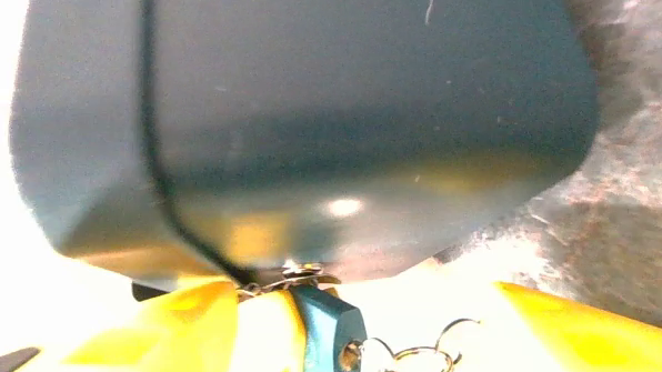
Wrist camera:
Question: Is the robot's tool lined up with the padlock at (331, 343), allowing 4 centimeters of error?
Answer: Yes.

